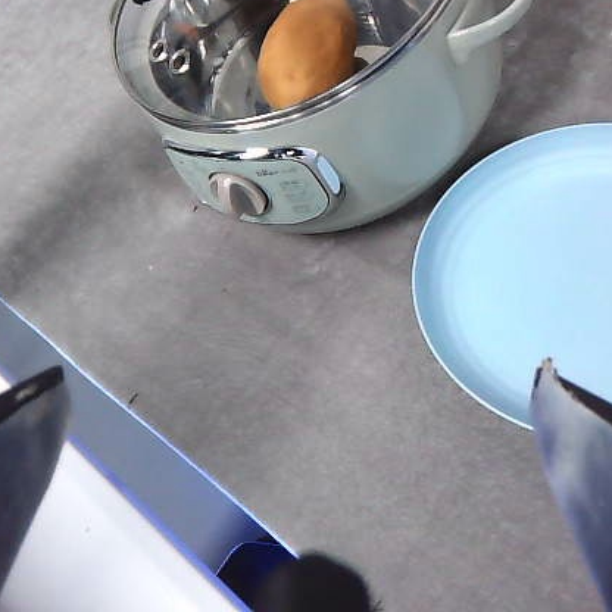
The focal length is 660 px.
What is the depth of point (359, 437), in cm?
40.2
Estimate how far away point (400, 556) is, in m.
0.36
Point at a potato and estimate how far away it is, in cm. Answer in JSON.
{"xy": [309, 44], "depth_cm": 43.6}
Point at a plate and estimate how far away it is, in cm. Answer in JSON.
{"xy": [596, 247], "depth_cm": 40.1}
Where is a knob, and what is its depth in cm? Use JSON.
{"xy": [240, 199], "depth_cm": 41.2}
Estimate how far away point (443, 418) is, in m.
0.39
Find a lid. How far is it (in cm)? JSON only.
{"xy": [189, 46], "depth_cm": 48.3}
